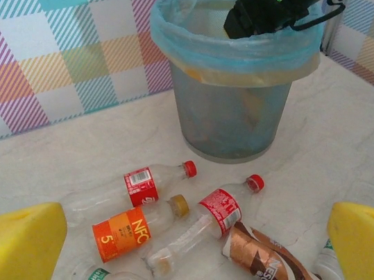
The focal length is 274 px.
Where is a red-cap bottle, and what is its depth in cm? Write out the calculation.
Position in the image: (219, 212)
Opposite edges: (147, 268), (262, 179)
Apparent size = √((262 - 147)² + (268 - 179)²) = 145 px
True size ≈ 24.0 cm
Distance from the camera = focal length · true size / apparent size = 274 · 24.0 / 145 = 45.4 cm
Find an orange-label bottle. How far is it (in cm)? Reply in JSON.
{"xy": [123, 233], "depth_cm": 39.9}
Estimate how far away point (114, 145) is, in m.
0.604
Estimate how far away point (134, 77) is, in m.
0.708
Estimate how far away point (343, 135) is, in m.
0.601
